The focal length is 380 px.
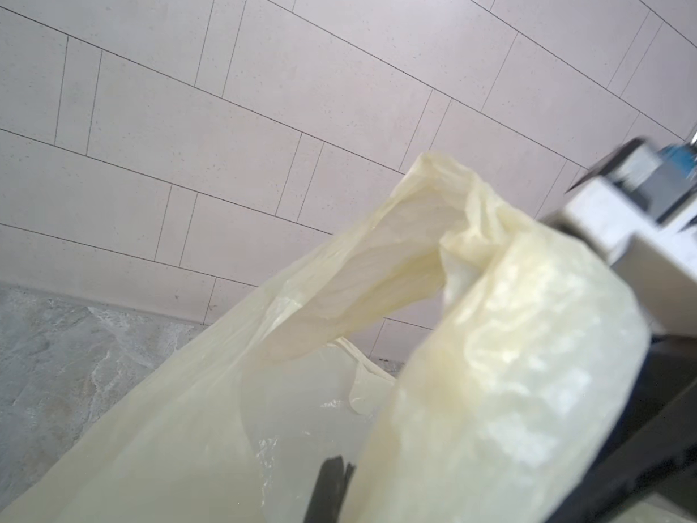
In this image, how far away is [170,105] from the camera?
510mm

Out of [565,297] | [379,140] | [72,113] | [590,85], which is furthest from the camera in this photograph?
[590,85]

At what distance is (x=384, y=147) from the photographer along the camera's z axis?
0.612 meters

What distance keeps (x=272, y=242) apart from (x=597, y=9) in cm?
63.8

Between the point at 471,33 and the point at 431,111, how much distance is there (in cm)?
11.9

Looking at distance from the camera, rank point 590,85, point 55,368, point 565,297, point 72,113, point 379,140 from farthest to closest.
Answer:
point 590,85, point 379,140, point 72,113, point 55,368, point 565,297

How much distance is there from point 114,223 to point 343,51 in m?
0.406

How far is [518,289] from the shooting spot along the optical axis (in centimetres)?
6.7

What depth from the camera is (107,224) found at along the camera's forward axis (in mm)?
542

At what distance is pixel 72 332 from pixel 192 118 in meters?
0.308

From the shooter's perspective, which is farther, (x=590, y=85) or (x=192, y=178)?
(x=590, y=85)

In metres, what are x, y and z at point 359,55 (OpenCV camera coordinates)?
(0.015, -0.282, 0.552)

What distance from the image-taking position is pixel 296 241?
0.631 m

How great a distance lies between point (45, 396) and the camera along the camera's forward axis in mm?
395

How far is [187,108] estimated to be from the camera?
518 mm

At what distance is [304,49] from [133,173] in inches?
11.50

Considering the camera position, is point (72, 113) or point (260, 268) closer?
point (72, 113)

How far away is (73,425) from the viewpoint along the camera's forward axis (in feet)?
1.244

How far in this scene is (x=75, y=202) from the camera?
0.521 meters

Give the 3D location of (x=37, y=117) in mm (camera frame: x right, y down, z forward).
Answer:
(-398, -173, 474)

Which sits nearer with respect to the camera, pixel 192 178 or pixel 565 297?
pixel 565 297

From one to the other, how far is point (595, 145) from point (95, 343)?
0.877 m

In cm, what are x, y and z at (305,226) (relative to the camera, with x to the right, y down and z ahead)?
(-7.2, -5.3, 62.5)
